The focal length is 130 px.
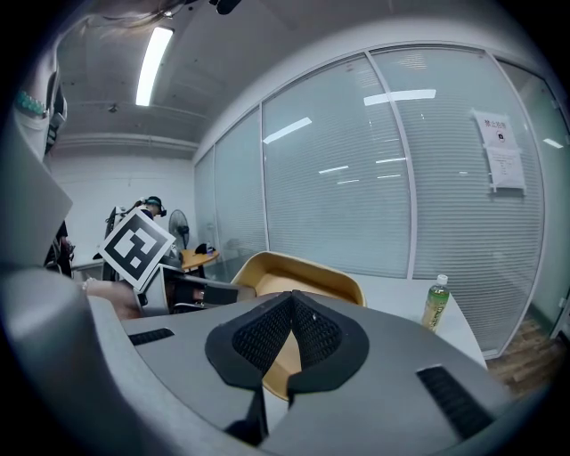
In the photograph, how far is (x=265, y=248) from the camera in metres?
1.234

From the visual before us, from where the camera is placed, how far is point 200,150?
2075mm

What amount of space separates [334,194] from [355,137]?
387 mm

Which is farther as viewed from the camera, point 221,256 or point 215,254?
point 221,256

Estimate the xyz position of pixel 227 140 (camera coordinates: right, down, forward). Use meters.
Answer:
(-0.809, -1.142, 1.505)

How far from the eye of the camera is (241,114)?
1280 millimetres

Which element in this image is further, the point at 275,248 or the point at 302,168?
the point at 275,248

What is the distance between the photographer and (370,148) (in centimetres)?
65.1

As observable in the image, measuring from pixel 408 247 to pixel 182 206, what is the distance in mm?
3296

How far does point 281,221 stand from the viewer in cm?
109.3

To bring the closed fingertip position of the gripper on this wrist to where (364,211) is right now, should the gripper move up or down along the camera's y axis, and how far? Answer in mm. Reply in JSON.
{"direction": "up", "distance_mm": 142}

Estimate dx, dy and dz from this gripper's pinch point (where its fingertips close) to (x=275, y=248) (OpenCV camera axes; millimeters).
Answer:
(-109, 142, 1059)

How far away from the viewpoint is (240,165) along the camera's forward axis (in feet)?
4.471

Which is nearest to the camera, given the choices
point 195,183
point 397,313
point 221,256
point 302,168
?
point 397,313

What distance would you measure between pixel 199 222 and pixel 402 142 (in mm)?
2958

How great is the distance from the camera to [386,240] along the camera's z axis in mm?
662

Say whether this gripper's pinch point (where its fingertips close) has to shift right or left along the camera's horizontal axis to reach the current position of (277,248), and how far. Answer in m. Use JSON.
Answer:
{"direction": "left", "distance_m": 0.092}

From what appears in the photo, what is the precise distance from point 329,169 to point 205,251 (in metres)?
1.660

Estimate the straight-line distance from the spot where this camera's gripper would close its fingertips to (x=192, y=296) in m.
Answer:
0.111

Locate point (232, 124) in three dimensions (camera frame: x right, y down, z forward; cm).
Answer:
(-73.0, -131.7, 140.4)

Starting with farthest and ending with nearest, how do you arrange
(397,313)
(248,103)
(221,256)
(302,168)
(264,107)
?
1. (221,256)
2. (248,103)
3. (264,107)
4. (302,168)
5. (397,313)

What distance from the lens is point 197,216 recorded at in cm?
234.6

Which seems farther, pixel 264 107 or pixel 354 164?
pixel 264 107

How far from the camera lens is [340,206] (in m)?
0.804

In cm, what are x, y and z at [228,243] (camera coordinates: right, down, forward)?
(-78.9, 22.0, 166.2)

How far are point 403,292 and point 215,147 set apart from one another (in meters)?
2.542

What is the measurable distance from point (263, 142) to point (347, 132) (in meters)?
0.770
